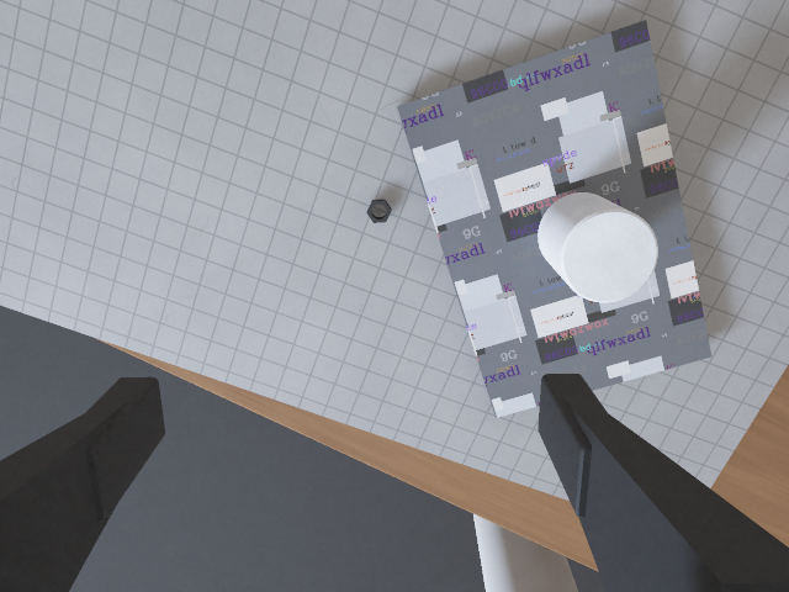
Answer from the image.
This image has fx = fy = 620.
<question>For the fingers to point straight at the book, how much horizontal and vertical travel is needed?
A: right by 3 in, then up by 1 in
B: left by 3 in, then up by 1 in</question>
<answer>A</answer>
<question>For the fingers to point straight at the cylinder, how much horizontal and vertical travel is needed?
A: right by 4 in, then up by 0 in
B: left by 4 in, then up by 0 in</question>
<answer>A</answer>
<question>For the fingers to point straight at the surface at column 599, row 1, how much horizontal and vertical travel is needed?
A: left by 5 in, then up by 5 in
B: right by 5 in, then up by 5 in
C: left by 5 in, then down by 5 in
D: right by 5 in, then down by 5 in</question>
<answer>B</answer>
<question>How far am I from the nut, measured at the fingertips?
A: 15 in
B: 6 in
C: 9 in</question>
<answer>C</answer>
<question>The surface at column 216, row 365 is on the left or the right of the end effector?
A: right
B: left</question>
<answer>B</answer>
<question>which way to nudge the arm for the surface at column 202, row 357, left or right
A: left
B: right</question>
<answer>A</answer>
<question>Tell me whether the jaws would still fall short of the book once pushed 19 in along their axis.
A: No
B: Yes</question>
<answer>A</answer>
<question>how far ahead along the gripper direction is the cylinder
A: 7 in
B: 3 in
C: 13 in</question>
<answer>A</answer>
